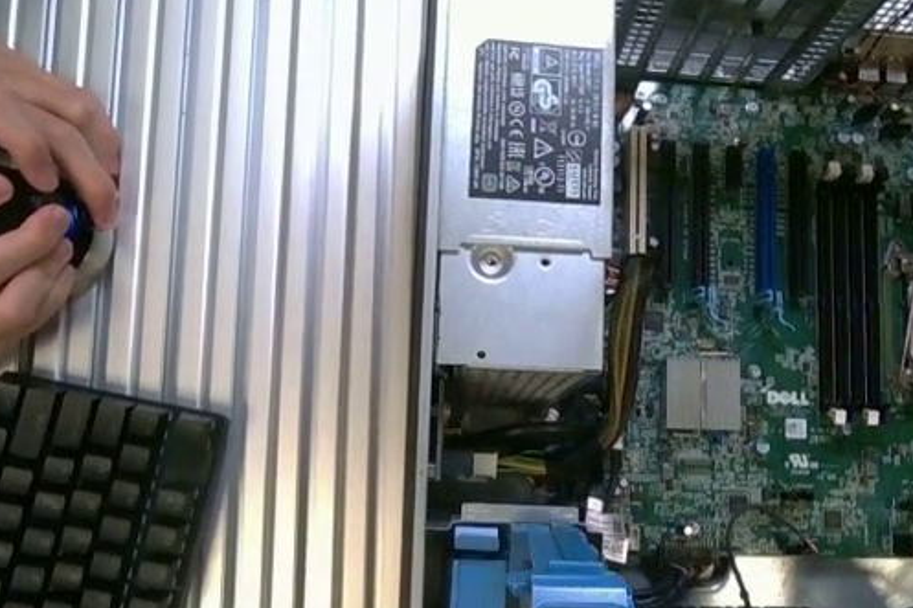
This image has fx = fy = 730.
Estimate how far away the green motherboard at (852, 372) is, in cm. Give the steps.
Actual span ≈ 28.4 cm
Endpoints: (848, 556), (860, 95)
Span in pixels = √((860 − 848)² + (556 − 95)²) = 461 px
Depth = focal length × actual span ÷ span in pixels = 730 × 28.4 ÷ 461 = 45.0 cm
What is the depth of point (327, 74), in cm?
44.5
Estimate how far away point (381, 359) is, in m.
0.431
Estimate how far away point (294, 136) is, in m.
0.440
